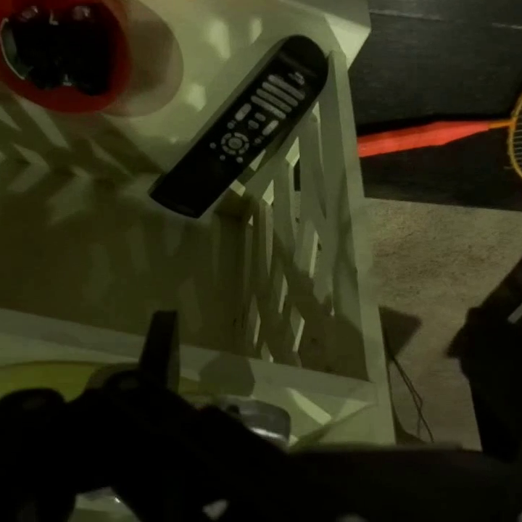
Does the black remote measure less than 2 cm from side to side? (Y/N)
N
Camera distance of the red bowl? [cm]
44.4
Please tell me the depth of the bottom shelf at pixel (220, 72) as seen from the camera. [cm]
47.0
